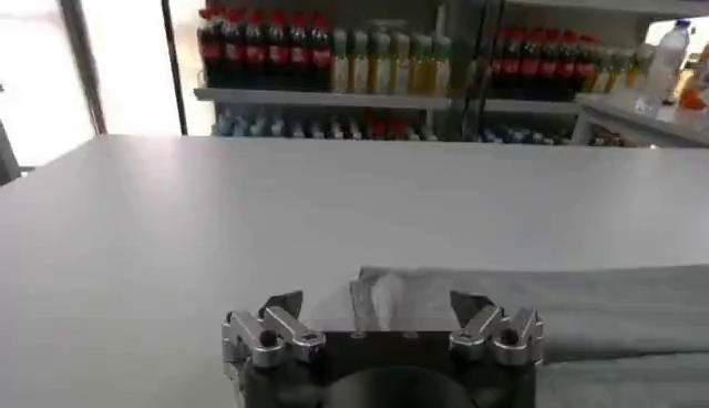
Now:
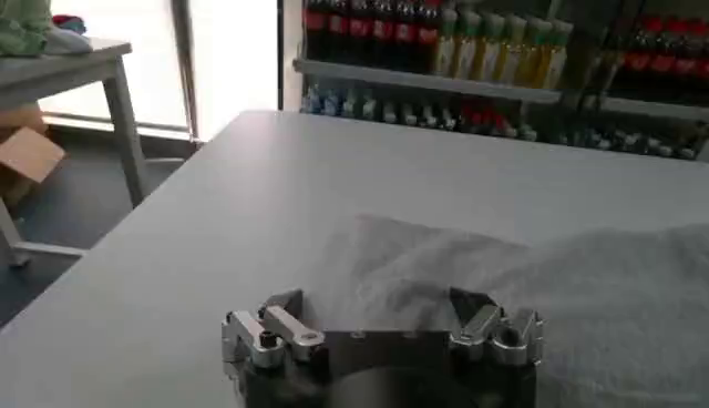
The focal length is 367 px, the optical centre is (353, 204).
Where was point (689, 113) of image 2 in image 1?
[559, 108]
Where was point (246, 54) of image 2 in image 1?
[158, 88]
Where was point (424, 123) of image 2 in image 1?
[332, 137]
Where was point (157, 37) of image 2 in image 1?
[59, 77]
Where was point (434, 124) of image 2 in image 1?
[342, 137]
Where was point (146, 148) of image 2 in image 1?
hidden
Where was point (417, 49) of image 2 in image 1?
[314, 70]
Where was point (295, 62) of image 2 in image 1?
[196, 91]
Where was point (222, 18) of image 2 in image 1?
[127, 54]
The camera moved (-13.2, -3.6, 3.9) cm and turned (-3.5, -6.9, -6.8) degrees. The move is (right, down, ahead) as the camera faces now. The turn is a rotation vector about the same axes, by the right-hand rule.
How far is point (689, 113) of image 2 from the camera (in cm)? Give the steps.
Same point in image 1: (559, 108)
Lens distortion: small
Without the rotation = (559, 108) rotated by (3.5, 6.9, 6.8) degrees = (639, 105)
Shift in x = 639 - 689 = -50 px
Pixels from centre = 639 - 353 = 286 px
Depth = (focal length * move right - pixels from centre * move ahead) / shift = (367 * (-13.2) - 286 * 3.9) / (-50) = (-4844.4 - 1115.4) / (-50) = -5959.8 / (-50) = 119.2 cm
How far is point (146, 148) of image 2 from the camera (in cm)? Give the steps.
Same point in image 1: hidden, so can't triangulate
Depth by eye ≈ 211.1 cm
